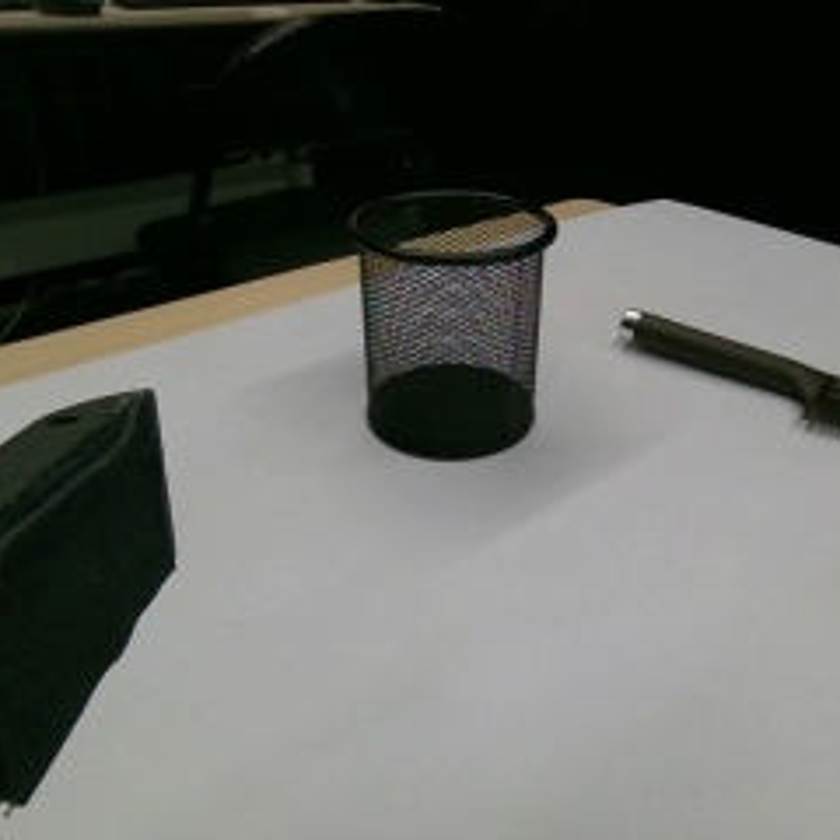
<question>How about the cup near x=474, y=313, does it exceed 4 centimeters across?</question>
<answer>yes</answer>
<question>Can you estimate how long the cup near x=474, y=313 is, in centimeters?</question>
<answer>12.8 centimeters</answer>
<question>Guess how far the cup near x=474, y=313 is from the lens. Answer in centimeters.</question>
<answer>31.0 centimeters</answer>
